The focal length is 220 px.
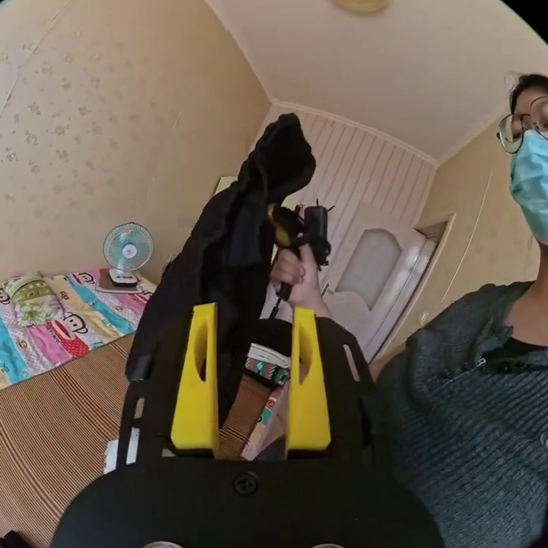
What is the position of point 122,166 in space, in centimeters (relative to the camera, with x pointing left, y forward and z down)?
(112.1, 135.8, -87.2)

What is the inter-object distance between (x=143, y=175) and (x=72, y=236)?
29.89 inches

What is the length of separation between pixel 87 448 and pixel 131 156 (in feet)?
6.07

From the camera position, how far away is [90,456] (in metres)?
0.35

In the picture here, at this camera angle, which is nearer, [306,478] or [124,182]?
[306,478]

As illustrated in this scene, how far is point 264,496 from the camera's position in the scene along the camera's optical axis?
0.04 metres

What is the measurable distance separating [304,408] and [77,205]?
180.7 cm

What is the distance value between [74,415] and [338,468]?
2.910 ft

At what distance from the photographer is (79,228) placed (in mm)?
1204

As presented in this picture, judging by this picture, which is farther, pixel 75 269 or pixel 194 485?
pixel 75 269

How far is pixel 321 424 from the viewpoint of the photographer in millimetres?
60

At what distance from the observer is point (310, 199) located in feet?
9.19

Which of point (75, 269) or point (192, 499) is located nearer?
point (192, 499)

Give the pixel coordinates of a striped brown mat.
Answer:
(16,445)

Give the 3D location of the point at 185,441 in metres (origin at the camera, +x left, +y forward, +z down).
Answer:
(0.027, 0.051, 0.050)

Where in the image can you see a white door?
(371, 272)

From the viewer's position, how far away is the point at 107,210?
4.535 ft

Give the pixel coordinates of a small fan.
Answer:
(127, 248)

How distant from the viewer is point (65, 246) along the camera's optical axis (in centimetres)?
112.9

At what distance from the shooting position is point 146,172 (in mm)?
1586

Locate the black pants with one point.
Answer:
(229,256)

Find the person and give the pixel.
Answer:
[505,398]
